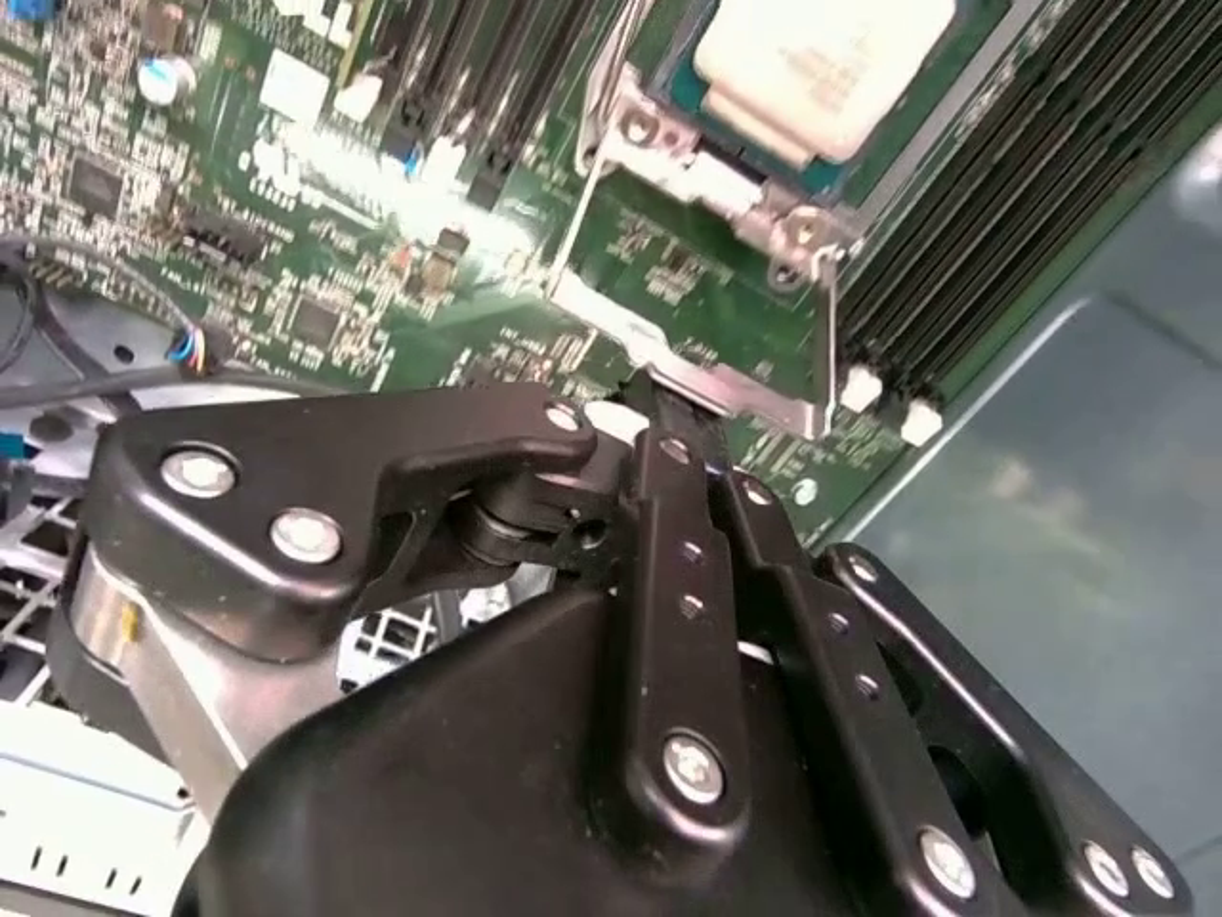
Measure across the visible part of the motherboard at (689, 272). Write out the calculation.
Physical size ≈ 26.0 cm
Edges: (41, 272), (1066, 272)
Apparent size = 1066 - 41 = 1025 px
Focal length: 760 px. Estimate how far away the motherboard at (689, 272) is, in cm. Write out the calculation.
Depth = focal length × physical size / apparent size = 760 × 26.0 / 1025 = 19.3 cm
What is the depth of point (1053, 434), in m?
0.177
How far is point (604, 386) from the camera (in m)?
0.211
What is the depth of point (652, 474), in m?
0.110
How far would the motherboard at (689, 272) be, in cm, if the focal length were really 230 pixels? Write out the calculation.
Depth = focal length × physical size / apparent size = 230 × 26.0 / 1025 = 5.8 cm
